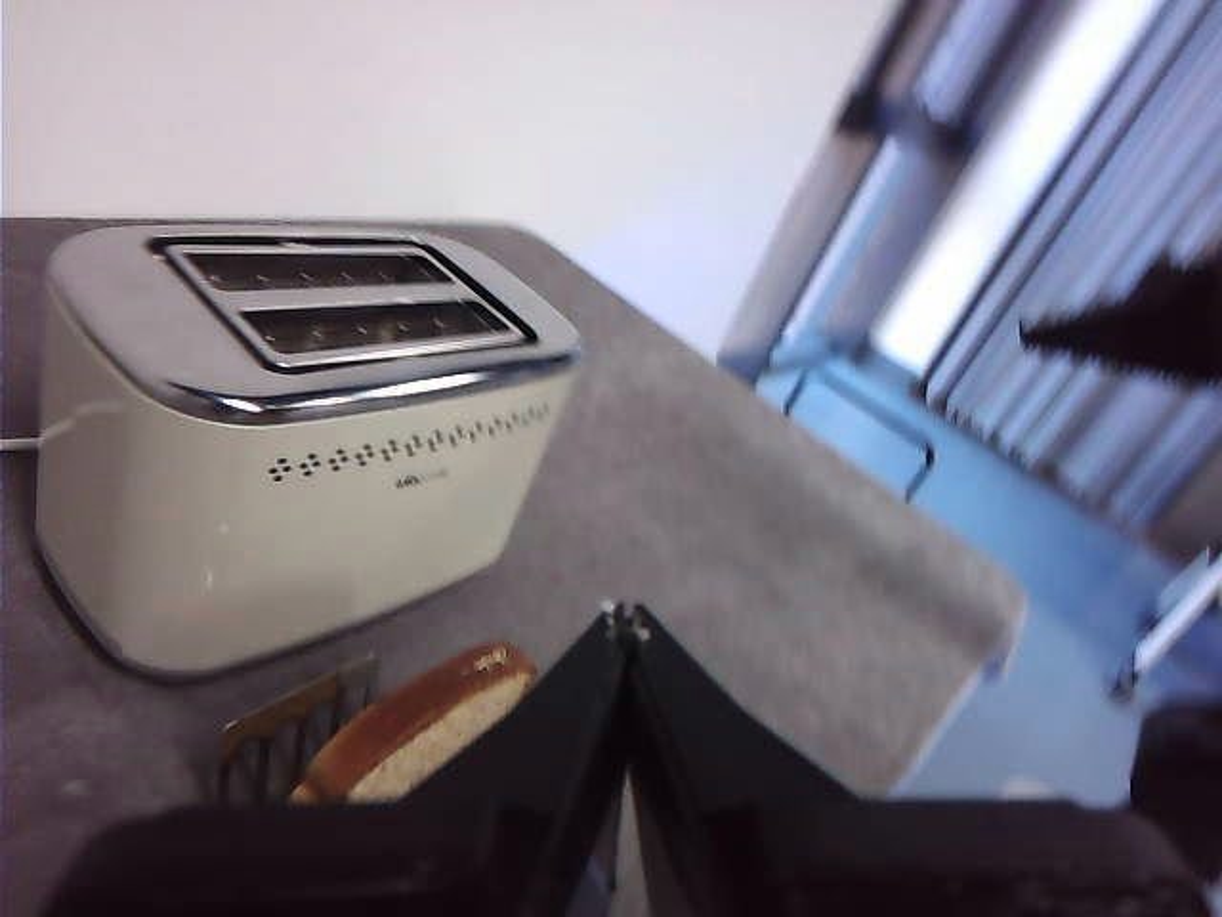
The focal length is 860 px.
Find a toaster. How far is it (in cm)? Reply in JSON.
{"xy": [289, 459], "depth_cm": 36.7}
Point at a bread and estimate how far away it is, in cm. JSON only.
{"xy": [424, 717], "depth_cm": 30.7}
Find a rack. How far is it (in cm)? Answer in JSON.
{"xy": [289, 717], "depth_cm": 42.9}
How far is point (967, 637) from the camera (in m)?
0.746
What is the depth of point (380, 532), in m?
0.441
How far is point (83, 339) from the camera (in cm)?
34.9
